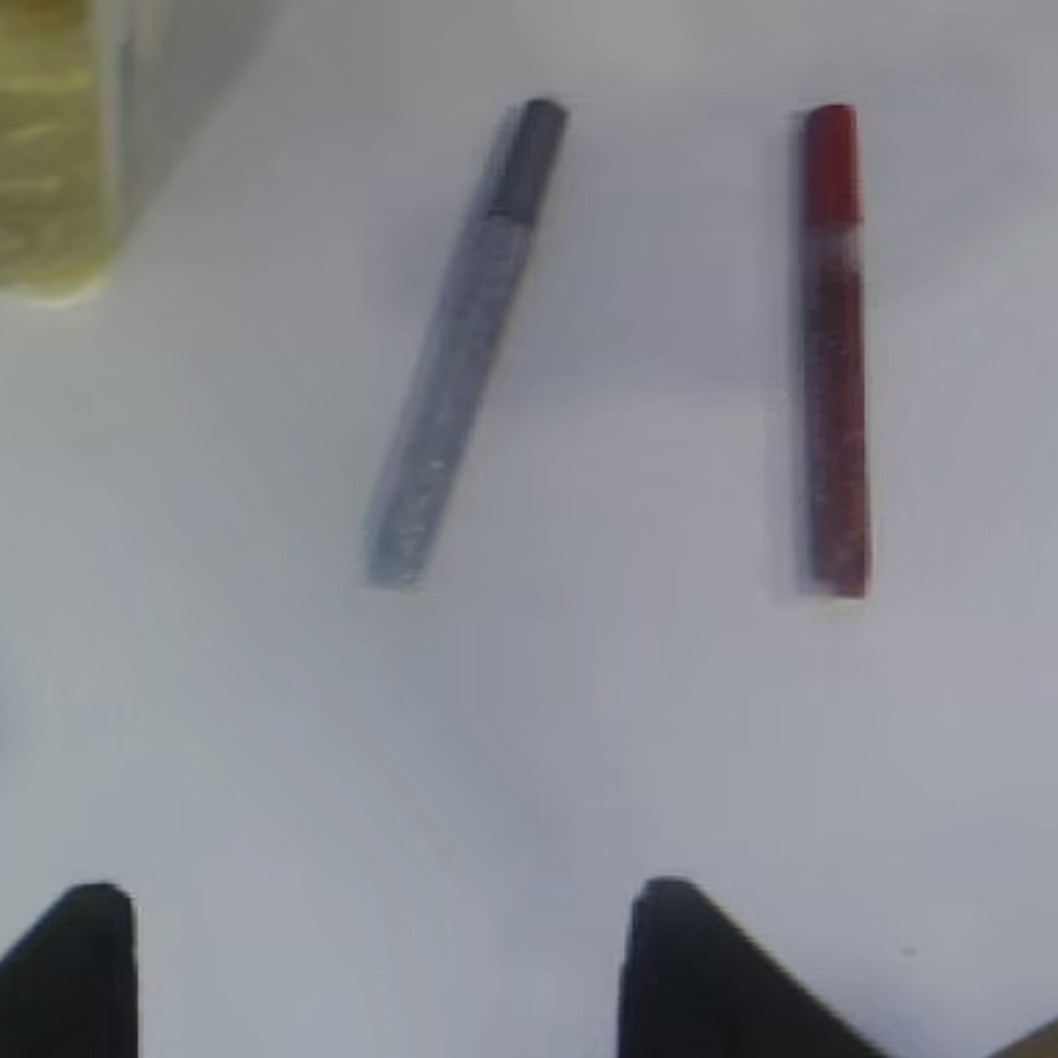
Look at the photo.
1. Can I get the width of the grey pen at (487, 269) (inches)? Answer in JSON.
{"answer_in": 0.7}
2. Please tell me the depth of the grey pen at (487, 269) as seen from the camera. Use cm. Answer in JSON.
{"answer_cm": 34.8}
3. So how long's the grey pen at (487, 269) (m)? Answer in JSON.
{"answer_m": 0.133}
